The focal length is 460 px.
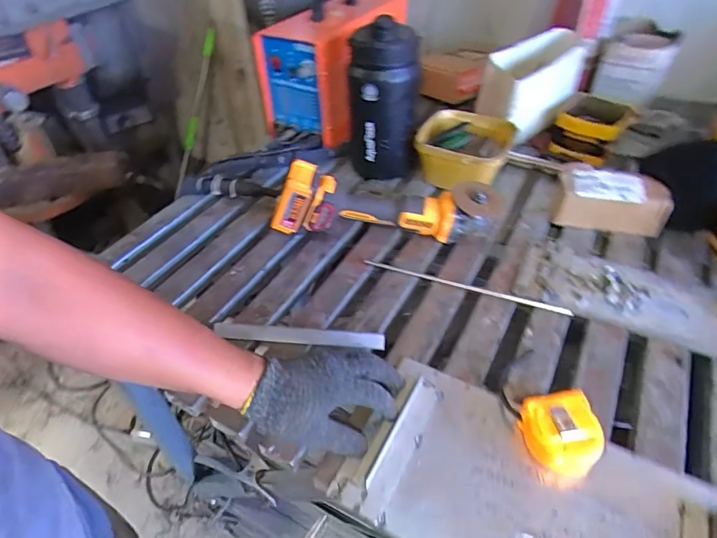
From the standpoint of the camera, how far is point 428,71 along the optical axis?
1057mm

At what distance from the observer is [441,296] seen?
0.684 m

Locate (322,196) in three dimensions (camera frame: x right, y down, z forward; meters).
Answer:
(-0.057, -0.115, 0.731)

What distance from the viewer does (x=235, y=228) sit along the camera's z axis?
832 mm

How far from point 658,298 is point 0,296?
2.520ft

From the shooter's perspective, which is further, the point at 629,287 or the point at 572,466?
the point at 629,287

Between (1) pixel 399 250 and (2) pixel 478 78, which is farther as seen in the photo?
(2) pixel 478 78

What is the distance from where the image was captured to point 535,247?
2.474 ft

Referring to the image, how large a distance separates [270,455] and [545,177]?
27.32 inches

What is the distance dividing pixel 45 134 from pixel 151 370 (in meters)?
1.649

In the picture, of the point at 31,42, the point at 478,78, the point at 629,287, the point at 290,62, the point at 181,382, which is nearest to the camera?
the point at 181,382

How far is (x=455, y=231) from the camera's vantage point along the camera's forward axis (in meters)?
0.737

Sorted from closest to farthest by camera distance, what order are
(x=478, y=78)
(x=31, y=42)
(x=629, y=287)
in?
(x=629, y=287), (x=478, y=78), (x=31, y=42)

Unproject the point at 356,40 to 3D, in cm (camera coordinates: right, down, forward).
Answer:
(-0.3, -37.1, 74.6)

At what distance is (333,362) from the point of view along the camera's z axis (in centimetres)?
51.7

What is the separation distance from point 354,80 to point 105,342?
58.9 centimetres

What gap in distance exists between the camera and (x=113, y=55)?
4.737ft

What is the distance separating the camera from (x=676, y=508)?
0.466 metres

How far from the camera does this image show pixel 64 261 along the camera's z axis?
39.5cm

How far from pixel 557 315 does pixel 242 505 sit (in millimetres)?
945

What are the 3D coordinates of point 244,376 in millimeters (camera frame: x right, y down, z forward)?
(-120, 113, 482)

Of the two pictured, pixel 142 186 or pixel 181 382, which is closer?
pixel 181 382

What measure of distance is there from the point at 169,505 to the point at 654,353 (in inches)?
49.64
